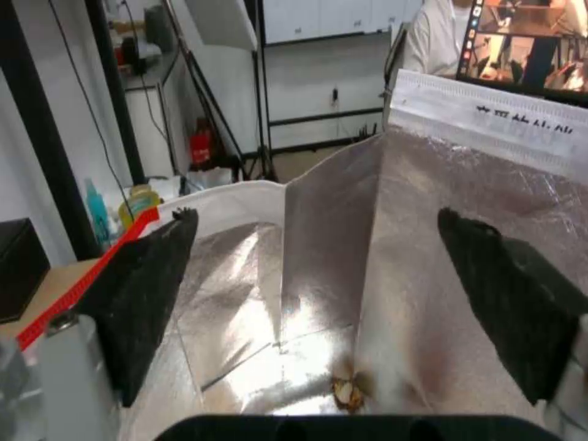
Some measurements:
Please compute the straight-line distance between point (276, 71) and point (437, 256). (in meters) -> 2.666
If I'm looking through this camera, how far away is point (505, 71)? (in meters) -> 1.047
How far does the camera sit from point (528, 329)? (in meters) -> 0.083
